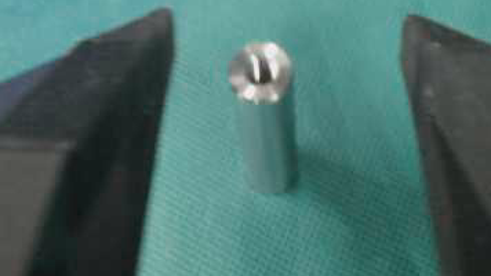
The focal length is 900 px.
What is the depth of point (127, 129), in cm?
12.6
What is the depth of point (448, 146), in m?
0.136
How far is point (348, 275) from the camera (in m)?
0.187
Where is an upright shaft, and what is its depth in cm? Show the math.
Position in the image: (262, 116)
Edges: (238, 119), (294, 116)
Apparent span = √((294 − 238)² + (119 − 116)²) = 56 px
Real span ≈ 1.1 cm
Depth = focal length × real span ÷ apparent span = 900 × 1.1 ÷ 56 = 17.7 cm
